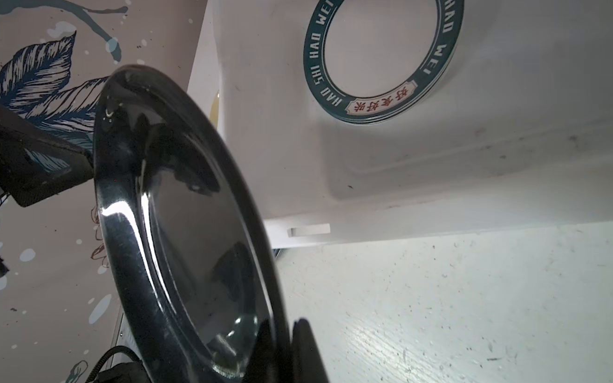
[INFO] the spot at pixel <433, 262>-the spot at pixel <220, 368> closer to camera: the spot at pixel <220, 368>
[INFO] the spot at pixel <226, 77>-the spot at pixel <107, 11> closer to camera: the spot at pixel <226, 77>
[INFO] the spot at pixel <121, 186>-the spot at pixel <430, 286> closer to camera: the spot at pixel <121, 186>
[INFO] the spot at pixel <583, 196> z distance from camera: 14.3 cm
